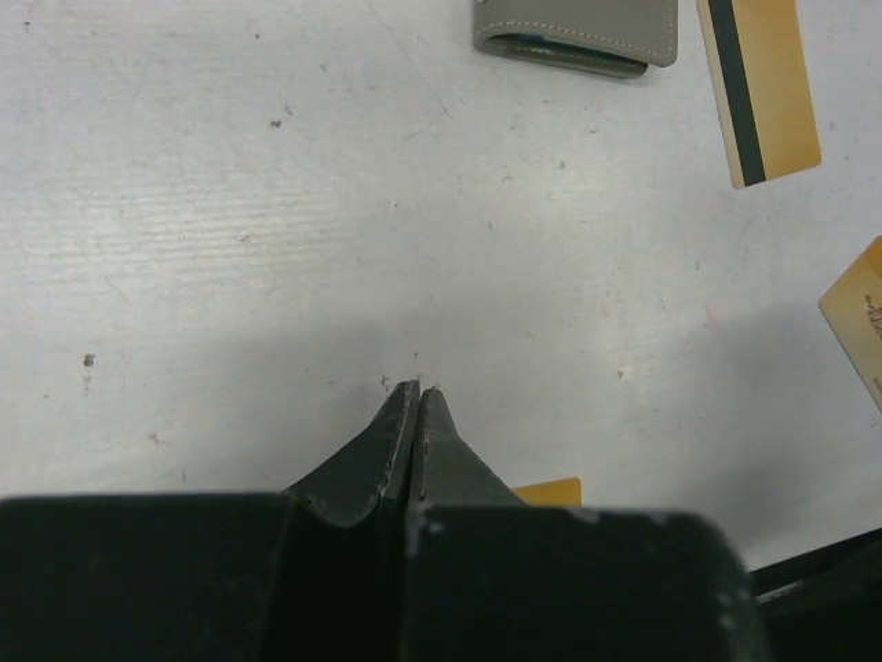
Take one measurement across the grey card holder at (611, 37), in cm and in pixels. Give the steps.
Physical span ~ 7.6 cm
Edge pixels: (474, 39), (677, 39)
Span in the image = 677 - 474 = 203 px
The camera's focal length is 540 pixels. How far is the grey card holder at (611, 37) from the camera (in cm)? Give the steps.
Depth = focal length * physical span / span in the image = 540 * 7.6 / 203 = 20.2 cm
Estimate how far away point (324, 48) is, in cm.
18.5
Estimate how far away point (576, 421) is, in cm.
22.3
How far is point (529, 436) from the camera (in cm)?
21.7
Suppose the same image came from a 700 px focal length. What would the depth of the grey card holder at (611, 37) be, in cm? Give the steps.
Depth = focal length * physical span / span in the image = 700 * 7.6 / 203 = 26.2 cm
